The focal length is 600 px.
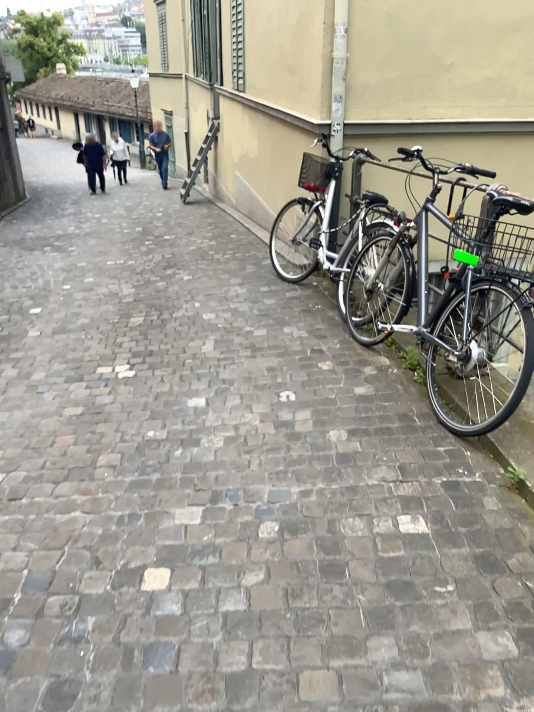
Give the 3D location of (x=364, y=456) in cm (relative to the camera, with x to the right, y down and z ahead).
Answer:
(42, 46, 254)

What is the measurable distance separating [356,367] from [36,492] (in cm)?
181

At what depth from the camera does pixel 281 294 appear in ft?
15.4

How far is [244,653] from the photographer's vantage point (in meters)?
1.65

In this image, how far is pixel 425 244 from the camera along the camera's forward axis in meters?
3.10

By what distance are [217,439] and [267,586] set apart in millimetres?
934

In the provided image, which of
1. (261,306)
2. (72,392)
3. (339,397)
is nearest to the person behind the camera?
(339,397)

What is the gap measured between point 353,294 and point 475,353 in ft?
5.60

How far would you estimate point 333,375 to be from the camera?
3.31 metres

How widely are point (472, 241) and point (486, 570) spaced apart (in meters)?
1.62

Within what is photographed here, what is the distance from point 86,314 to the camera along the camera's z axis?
4504 mm

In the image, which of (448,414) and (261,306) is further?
(261,306)

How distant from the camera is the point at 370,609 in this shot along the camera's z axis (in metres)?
1.78

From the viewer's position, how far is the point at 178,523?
86.1 inches

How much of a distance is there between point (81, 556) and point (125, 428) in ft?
2.86

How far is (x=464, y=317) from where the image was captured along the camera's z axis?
9.13 feet

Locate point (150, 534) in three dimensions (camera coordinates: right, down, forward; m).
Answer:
(-0.41, 0.67, 2.14)

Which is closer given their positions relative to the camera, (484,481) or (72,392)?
(484,481)

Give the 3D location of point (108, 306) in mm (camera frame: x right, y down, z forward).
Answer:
(-1233, -331, 4672)

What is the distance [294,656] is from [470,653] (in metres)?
0.47

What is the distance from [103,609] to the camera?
182cm

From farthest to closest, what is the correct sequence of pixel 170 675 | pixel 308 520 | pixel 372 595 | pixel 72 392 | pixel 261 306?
1. pixel 261 306
2. pixel 72 392
3. pixel 308 520
4. pixel 372 595
5. pixel 170 675

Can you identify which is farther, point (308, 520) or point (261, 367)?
point (261, 367)
